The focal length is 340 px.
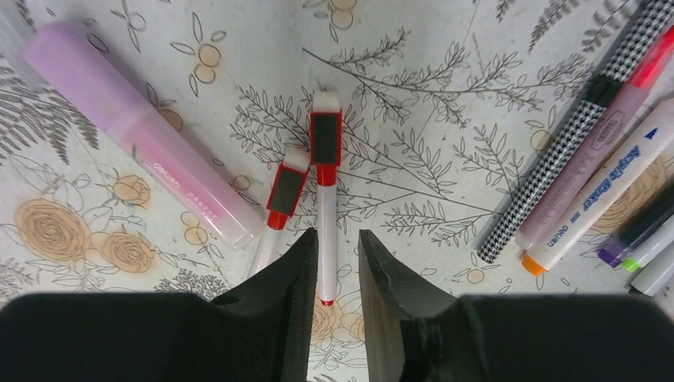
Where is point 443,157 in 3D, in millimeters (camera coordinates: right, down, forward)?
(48, -17, 159)

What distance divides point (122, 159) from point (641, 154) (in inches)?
9.15

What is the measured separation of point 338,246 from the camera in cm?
18.1

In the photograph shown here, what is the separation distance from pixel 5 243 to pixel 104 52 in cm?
13.1

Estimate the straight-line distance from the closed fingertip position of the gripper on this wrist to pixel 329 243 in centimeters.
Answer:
2.5

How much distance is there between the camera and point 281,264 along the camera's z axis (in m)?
0.10

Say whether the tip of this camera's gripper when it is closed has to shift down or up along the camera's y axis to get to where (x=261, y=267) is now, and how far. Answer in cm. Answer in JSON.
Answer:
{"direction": "down", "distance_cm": 1.9}

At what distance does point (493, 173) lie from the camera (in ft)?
0.53

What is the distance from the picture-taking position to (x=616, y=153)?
0.15m

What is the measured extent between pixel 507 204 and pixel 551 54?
68mm

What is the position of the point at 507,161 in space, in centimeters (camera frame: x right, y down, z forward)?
(7.7, -1.5, 15.8)

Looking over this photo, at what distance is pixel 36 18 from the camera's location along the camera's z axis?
143mm

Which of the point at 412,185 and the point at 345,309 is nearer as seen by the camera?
the point at 412,185

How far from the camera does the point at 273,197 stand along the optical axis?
0.16 metres

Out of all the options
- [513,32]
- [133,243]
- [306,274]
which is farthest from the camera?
[133,243]

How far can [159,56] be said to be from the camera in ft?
0.48

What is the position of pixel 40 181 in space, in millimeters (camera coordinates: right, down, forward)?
(-153, -7, 174)

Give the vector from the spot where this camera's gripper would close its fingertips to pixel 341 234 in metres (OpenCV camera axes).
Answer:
(0.001, 0.002, 0.028)

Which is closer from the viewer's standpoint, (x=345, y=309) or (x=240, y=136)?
(x=240, y=136)

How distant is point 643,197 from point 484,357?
18.7 cm

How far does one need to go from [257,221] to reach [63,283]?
0.13 metres

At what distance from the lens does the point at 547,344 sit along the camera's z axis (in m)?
0.03

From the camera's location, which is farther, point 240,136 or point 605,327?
point 240,136

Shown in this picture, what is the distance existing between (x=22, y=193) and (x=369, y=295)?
0.633 feet

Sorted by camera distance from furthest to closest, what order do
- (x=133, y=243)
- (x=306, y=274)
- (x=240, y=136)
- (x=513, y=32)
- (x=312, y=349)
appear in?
(x=312, y=349) → (x=133, y=243) → (x=240, y=136) → (x=513, y=32) → (x=306, y=274)

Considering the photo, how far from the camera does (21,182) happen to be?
0.572 ft

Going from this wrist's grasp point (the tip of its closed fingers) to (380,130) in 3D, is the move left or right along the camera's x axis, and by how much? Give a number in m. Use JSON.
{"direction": "right", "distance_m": 0.019}
